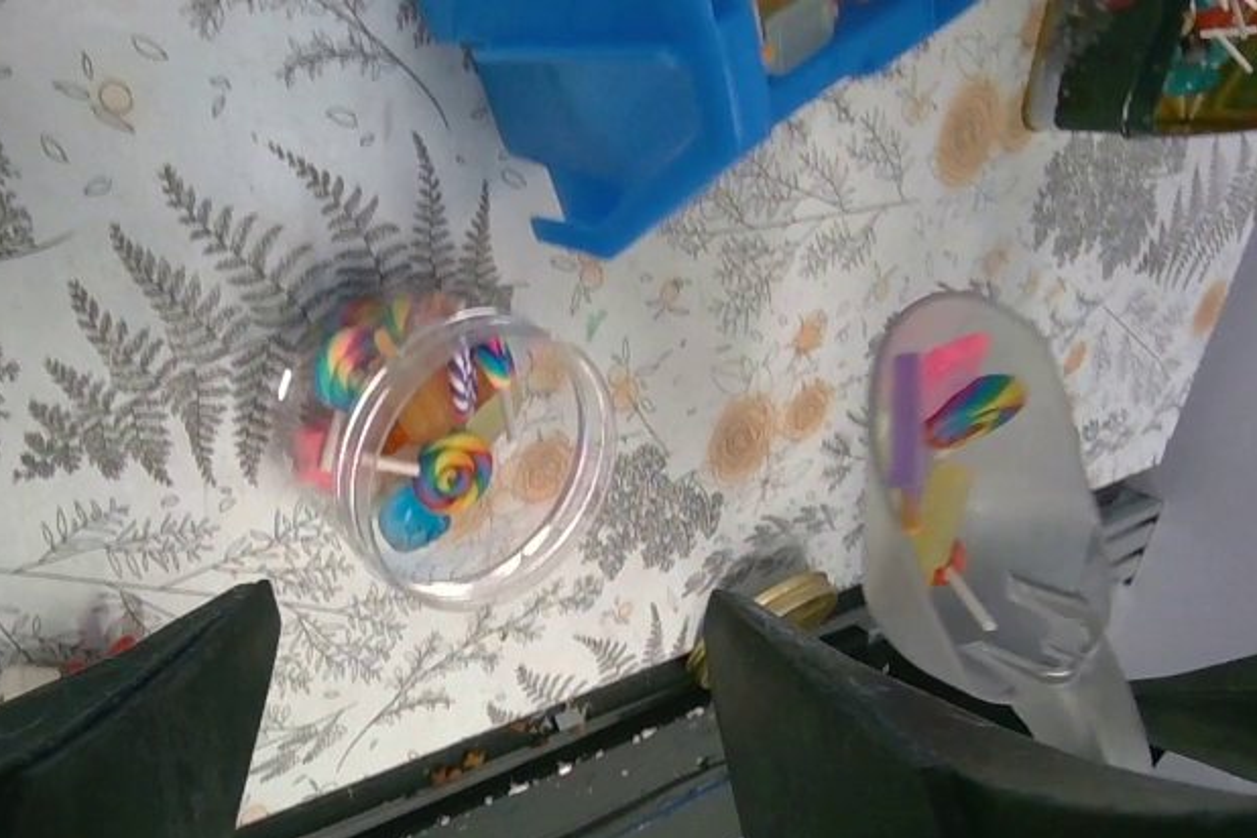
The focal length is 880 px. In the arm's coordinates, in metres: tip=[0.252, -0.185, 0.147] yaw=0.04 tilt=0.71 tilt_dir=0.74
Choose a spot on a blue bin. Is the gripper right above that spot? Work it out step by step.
Blue bin: at (635, 92)
Going straight down, the gripper lands at: (230, 395)
Error right in the image ≈ 0.071 m
Error up in the image ≈ 0.080 m
Image right, in the arm's axes = (cos(yaw), sin(yaw)) = (cos(0.04), sin(0.04)) = (0.999, 0.040)
Image up, in the arm's axes = (-sin(yaw), cos(yaw)) = (-0.040, 0.999)
Move = error right × image right + error up × image up = 0.071 × (0.999, 0.040) + 0.080 × (-0.040, 0.999) = (0.068, 0.083) m
Goal = tip + move = (0.252, -0.185) + (0.068, 0.083) = (0.320, -0.102) m
Length of the move = √(0.068² + 0.083²) = 0.107 m
Lined up (within 0.02 m)? 0.107 ≥ 0.02, so no
